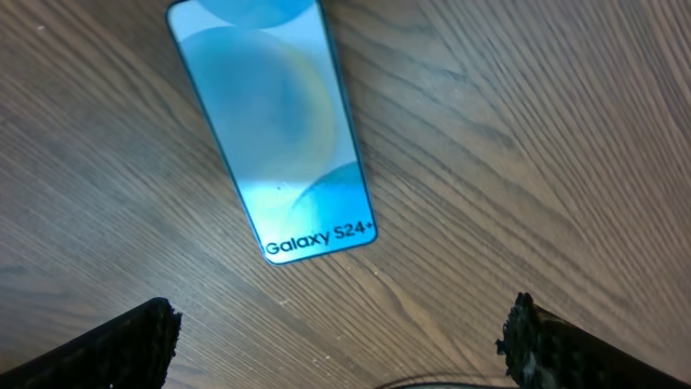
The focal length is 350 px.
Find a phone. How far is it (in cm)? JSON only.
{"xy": [255, 43], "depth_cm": 17.4}
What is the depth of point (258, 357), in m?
0.275
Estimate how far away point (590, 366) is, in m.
0.067
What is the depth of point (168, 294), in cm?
24.5
